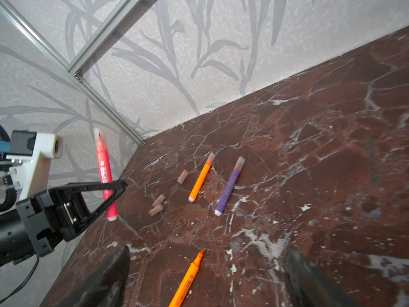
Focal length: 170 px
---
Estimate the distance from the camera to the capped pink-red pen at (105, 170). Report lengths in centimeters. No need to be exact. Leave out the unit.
26
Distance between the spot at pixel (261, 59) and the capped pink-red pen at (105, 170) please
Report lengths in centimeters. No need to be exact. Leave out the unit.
52
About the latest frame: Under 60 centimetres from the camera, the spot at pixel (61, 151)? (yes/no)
Yes.
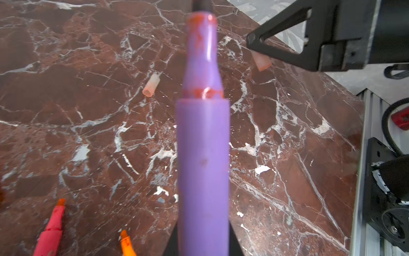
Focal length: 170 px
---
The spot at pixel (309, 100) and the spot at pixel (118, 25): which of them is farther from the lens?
spot at pixel (309, 100)
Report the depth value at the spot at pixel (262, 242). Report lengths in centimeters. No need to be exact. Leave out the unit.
21
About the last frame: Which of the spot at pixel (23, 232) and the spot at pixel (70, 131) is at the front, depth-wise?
spot at pixel (23, 232)
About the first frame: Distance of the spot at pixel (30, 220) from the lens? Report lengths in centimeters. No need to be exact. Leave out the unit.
19
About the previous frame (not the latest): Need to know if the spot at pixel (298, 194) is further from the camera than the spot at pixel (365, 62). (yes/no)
No.
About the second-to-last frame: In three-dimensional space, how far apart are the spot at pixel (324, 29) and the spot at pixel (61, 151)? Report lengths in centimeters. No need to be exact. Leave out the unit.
64
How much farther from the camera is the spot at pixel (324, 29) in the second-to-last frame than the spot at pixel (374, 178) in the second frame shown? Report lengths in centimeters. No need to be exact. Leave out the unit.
15
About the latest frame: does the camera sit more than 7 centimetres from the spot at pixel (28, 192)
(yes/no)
Yes.
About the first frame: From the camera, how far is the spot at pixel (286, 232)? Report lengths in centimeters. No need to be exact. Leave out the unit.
26
